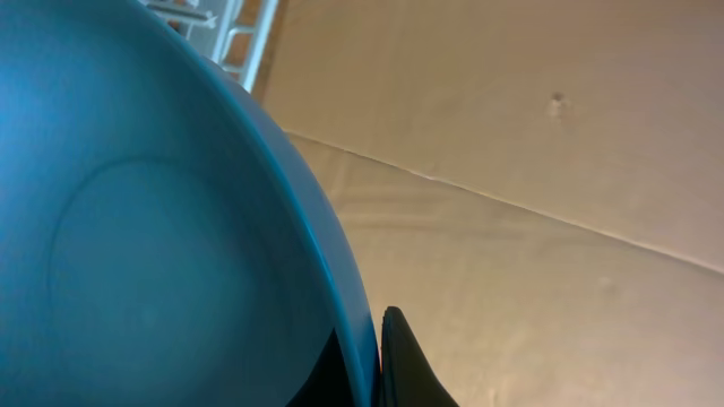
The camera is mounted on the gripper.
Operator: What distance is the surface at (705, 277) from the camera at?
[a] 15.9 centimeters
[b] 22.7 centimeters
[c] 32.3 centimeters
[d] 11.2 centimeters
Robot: [c] 32.3 centimeters
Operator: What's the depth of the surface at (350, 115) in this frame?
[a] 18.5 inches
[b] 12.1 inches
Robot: [a] 18.5 inches
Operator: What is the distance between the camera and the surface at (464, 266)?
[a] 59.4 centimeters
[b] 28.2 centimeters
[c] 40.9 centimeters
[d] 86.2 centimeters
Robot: [c] 40.9 centimeters
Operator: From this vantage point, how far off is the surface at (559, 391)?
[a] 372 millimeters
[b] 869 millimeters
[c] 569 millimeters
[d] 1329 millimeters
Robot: [a] 372 millimeters
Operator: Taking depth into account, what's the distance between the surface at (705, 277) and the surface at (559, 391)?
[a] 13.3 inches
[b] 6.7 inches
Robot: [b] 6.7 inches
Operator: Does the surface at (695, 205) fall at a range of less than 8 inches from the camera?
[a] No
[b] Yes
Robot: [a] No
